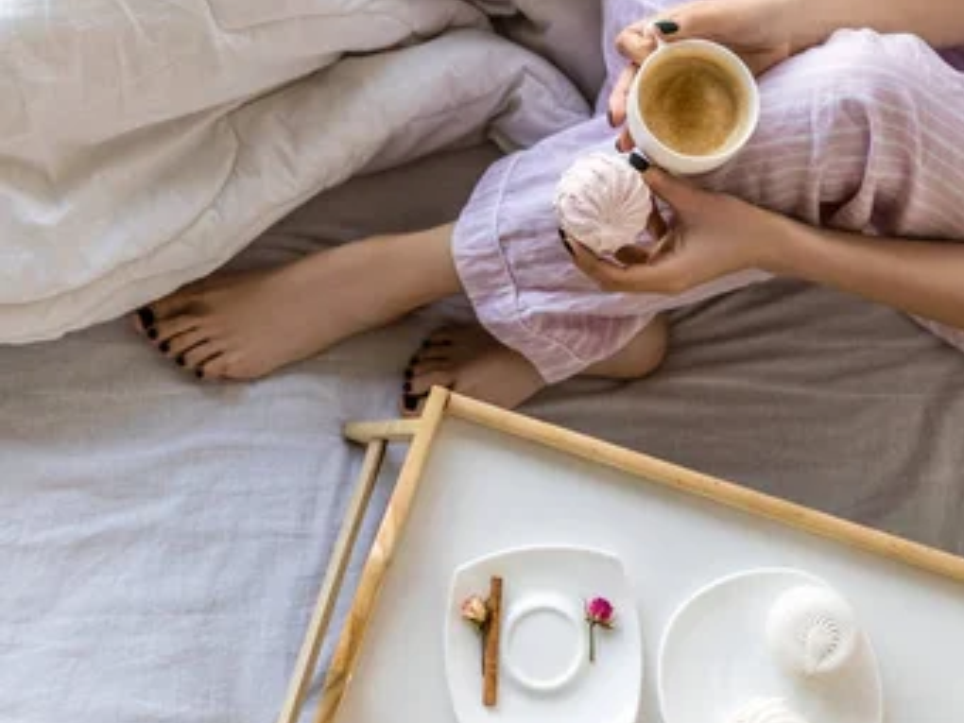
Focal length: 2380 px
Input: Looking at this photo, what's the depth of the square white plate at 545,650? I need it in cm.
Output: 149.1 centimetres
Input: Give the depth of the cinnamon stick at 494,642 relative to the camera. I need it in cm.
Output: 147.8 centimetres
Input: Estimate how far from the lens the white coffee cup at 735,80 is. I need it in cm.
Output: 157.5 centimetres
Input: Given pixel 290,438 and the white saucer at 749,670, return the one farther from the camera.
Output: pixel 290,438
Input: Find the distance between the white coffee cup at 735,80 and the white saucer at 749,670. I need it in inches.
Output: 15.1 inches
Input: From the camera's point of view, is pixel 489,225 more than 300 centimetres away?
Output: no
